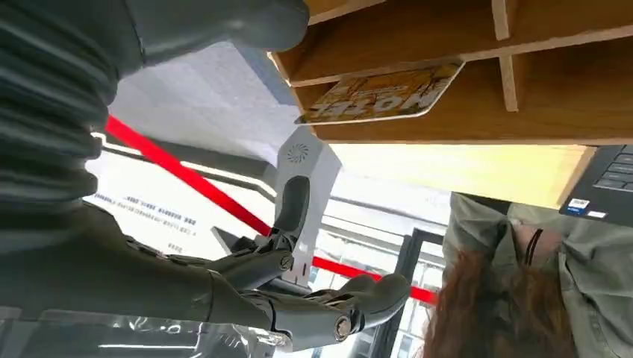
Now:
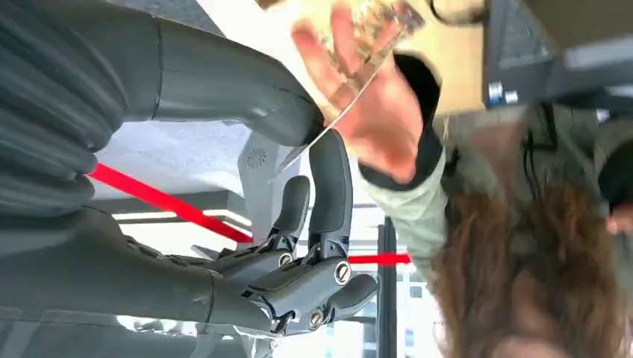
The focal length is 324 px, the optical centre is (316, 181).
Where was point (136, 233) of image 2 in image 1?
[174, 178]
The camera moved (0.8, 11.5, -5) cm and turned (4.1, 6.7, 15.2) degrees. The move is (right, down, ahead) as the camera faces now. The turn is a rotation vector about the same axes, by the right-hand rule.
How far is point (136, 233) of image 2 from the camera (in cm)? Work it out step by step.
Match in image 1: (174, 178)
Lens distortion: small
Without the rotation = (174, 178) rotated by (-4.1, -6.7, -15.2) degrees = (133, 247)
Disparity in y = 247 - 233 = 14 px
Pixels from centre = 247 - 181 = 66 px
Depth = (focal length * move down - pixels from centre * move ahead) / disparity = (324 * 11.5 - 66 * (-5)) / 14 = (3726 - (-330)) / 14 = 4056 / 14 = 289.7 cm
